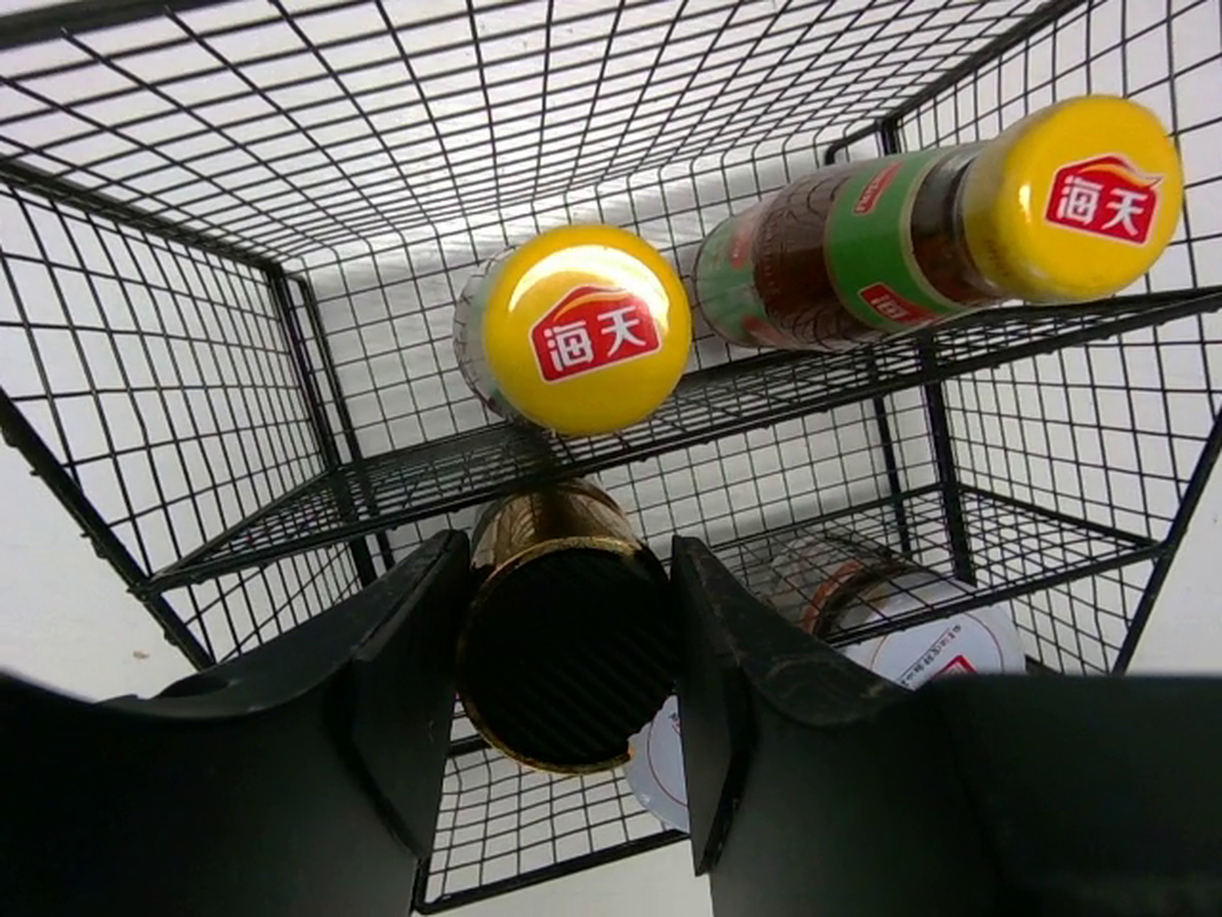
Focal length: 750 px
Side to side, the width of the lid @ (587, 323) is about thirty-two millimetres.
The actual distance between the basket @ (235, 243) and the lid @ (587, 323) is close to one hundred seventy-six millimetres.
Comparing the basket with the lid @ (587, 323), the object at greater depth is the basket.
